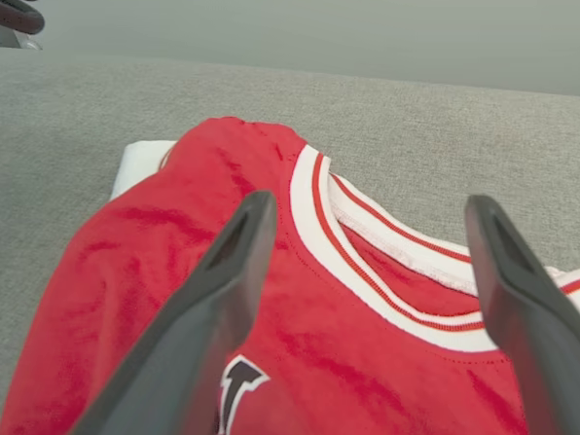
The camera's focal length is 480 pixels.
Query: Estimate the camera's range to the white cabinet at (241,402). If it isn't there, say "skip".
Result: skip
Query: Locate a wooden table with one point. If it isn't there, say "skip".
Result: skip
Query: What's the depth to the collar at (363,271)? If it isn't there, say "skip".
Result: 0.206 m
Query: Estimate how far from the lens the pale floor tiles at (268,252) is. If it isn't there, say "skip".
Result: skip
